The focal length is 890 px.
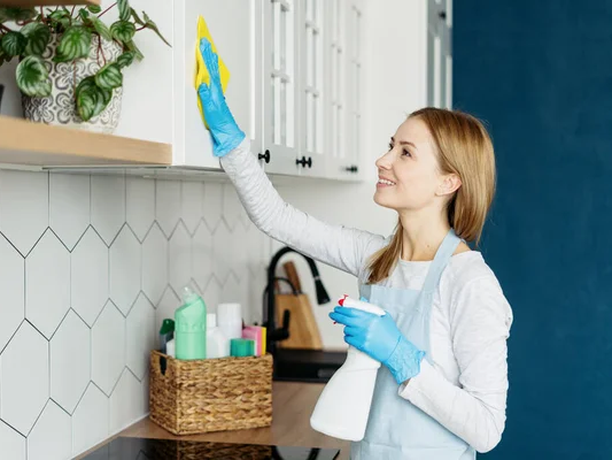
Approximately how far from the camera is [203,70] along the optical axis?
1644 mm

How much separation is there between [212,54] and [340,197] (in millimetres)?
1580

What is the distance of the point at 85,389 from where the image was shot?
2000mm

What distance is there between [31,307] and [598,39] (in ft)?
9.35

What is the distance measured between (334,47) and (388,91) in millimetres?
465

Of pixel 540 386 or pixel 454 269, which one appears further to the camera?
pixel 540 386

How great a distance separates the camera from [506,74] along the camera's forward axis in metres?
3.93

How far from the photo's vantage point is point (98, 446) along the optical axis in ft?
6.70

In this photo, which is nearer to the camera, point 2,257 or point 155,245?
point 2,257

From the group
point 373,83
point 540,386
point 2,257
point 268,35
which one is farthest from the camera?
point 540,386

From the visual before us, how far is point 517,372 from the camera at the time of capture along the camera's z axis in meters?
3.87

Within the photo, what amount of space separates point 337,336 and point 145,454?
138 cm

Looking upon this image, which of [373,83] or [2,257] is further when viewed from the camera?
[373,83]

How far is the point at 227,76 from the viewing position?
1760 mm

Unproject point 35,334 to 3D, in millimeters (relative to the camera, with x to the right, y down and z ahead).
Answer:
(-546, 209, 1794)

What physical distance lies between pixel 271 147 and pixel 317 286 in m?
1.04

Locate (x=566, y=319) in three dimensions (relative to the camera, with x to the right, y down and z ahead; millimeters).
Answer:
(1107, 378, 3819)

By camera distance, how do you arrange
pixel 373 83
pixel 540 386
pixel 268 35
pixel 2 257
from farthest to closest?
pixel 540 386
pixel 373 83
pixel 268 35
pixel 2 257

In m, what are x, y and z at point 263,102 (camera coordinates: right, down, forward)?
(-0.10, -0.29, 2.02)

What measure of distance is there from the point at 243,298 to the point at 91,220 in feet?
3.82

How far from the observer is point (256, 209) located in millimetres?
1960

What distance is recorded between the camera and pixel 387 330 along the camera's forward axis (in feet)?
5.59

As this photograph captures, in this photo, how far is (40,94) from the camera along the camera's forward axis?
1276 mm
